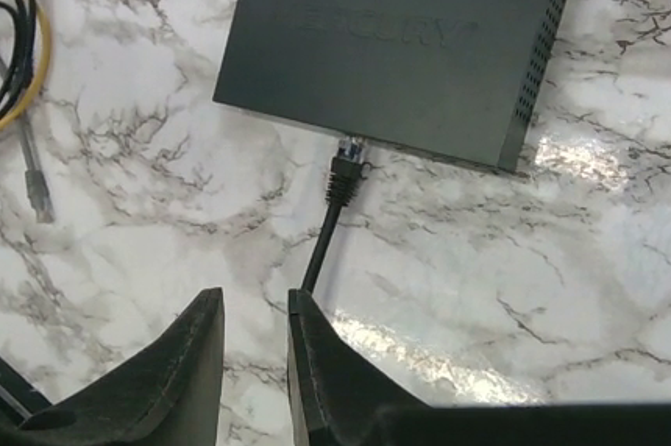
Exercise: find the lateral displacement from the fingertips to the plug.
Right 0.039 m.

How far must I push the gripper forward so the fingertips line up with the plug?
0.125 m.

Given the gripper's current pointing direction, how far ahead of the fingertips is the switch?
0.154 m.

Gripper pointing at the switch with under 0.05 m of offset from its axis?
No.

